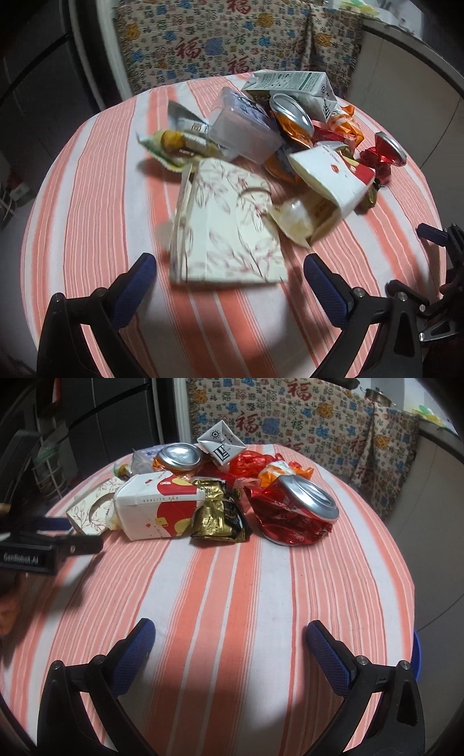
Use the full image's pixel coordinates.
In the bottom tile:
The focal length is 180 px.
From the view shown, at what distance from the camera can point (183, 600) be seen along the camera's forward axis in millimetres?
123

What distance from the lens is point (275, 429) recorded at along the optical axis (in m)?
0.65

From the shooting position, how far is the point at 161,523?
14.8cm

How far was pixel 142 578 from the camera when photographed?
13.5 cm

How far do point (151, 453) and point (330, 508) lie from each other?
220 mm

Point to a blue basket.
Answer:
(417,657)

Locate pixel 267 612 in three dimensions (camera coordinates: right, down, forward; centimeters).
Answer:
(2.5, 2.8, 11.8)

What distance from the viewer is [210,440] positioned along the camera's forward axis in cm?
16.3

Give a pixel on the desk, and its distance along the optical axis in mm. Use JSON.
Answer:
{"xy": [290, 596], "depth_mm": 124}

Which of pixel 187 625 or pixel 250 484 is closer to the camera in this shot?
pixel 187 625

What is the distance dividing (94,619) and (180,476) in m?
0.17

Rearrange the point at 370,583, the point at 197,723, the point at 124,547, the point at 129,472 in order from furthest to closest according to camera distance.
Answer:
the point at 129,472 → the point at 124,547 → the point at 370,583 → the point at 197,723

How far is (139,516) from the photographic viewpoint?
0.14 meters

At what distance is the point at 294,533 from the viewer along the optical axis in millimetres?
147

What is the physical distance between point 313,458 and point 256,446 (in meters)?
0.61

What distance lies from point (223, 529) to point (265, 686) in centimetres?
12.1

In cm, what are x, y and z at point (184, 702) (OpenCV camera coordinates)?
(-2.6, 7.7, 8.2)

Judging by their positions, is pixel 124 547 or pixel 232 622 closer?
pixel 232 622

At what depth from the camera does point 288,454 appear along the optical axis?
0.30m

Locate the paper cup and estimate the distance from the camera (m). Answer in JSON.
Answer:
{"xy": [158, 508], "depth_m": 0.136}
